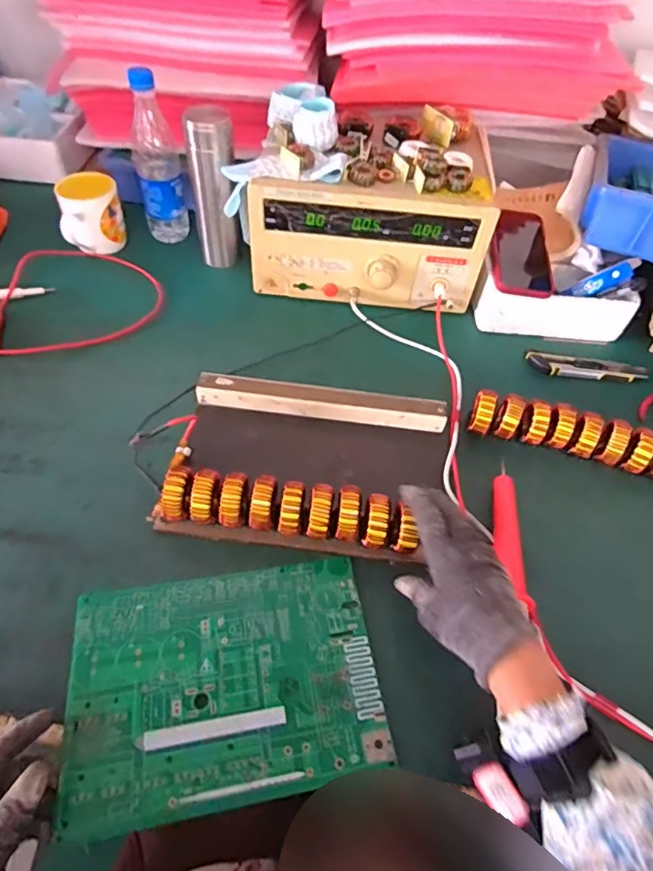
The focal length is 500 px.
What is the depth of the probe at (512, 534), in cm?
52.3
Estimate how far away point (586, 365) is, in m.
0.69
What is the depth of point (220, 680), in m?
0.42
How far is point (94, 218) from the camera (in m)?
0.72
